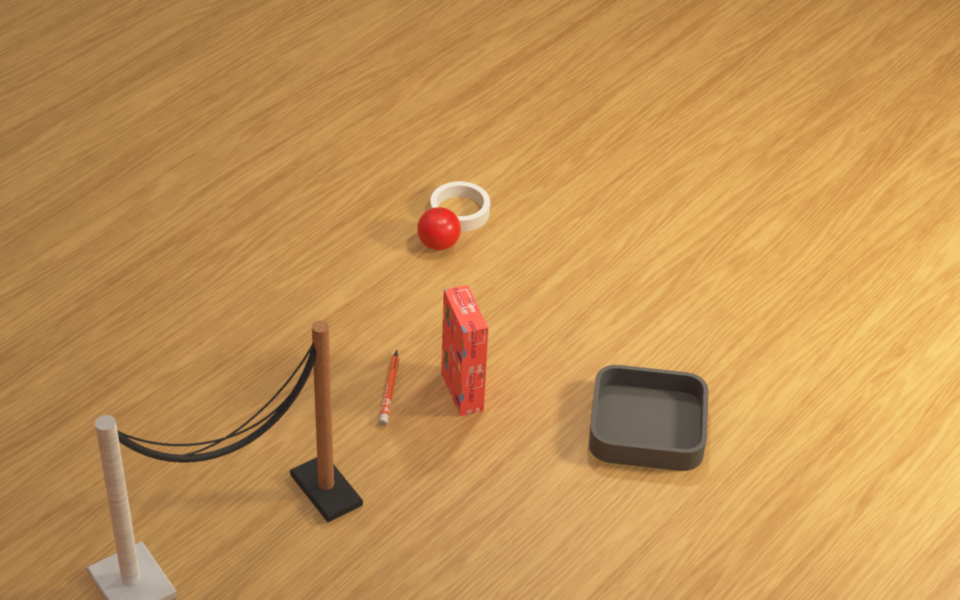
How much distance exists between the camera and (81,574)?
2301 mm

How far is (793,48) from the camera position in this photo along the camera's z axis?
320.4cm

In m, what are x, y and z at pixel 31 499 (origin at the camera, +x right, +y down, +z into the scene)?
(-0.605, 0.270, 2.388)

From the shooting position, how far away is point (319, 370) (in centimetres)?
223.8

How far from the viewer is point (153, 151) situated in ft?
9.609

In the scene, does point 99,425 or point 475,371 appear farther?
point 475,371

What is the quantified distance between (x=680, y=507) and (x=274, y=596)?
0.564m

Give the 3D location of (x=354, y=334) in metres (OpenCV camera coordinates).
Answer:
(-0.187, 0.052, 2.637)

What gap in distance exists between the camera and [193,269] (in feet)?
8.944

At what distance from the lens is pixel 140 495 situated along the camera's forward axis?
7.876 feet

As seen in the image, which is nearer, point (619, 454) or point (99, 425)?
point (99, 425)

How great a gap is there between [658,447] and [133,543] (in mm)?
725

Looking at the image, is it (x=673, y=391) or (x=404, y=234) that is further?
(x=404, y=234)

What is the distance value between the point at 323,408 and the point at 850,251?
973 mm

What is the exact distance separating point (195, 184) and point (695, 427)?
92.1 cm

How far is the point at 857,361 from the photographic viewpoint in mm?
2635

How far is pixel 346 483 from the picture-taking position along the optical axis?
2.409 m

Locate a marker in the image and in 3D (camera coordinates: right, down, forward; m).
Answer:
[389,389], at (-0.130, 0.129, 2.542)
